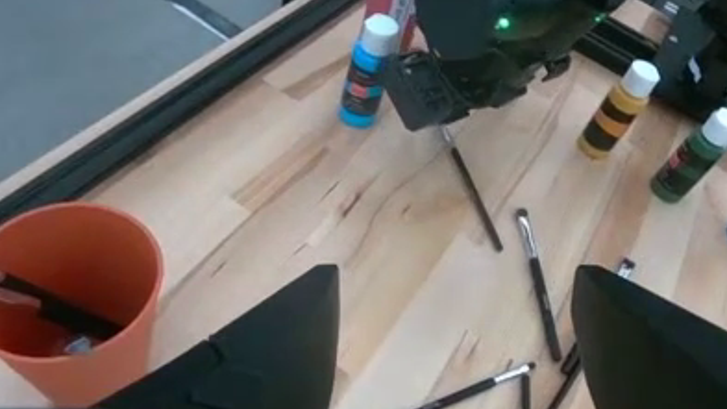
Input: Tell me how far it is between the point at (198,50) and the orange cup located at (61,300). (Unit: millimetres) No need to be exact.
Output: 1555
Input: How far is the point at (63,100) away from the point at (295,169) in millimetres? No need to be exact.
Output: 1300
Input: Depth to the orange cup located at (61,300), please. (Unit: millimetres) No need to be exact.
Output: 315
